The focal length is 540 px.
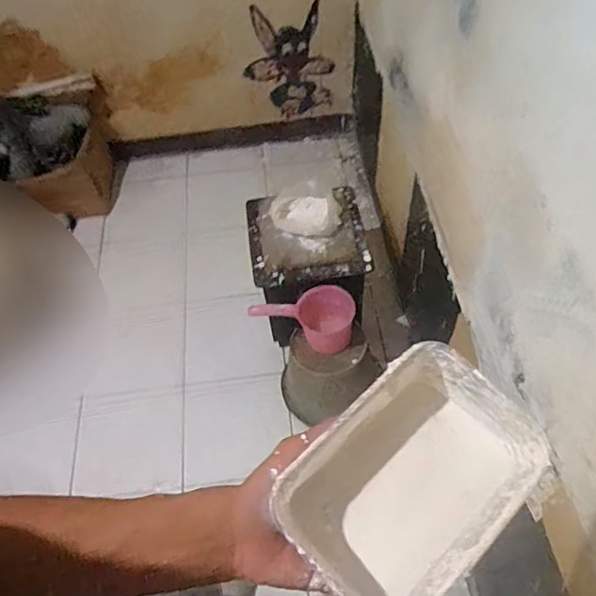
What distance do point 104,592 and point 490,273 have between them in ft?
2.440

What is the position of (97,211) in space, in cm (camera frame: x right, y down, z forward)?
(-68.4, -29.5, 185.5)

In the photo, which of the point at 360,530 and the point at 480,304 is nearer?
the point at 360,530

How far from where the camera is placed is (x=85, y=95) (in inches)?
67.27

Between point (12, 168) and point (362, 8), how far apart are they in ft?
4.024

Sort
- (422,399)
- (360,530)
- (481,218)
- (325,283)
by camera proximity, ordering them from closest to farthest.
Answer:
(360,530)
(422,399)
(481,218)
(325,283)

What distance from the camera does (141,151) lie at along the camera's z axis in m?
1.979

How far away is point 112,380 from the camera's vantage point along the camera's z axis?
1549mm

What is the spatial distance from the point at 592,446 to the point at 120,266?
4.850 feet

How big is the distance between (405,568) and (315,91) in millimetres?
1835

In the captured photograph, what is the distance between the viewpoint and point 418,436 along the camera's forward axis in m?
0.389

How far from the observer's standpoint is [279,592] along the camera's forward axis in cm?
123.9

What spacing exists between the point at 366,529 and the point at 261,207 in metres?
1.083

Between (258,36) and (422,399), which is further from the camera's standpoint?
(258,36)

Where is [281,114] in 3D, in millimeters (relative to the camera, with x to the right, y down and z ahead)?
(-58, -674, 1997)

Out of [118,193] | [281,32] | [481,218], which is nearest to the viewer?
[481,218]

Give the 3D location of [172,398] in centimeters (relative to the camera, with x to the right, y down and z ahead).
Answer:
(-36.2, 29.2, 155.1)

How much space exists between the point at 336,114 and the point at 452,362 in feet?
5.917

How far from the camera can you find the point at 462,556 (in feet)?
1.056

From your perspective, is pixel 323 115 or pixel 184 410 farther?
pixel 323 115

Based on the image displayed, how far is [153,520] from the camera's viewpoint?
1.222ft

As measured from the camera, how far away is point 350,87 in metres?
1.945

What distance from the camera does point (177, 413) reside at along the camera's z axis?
1.541 m
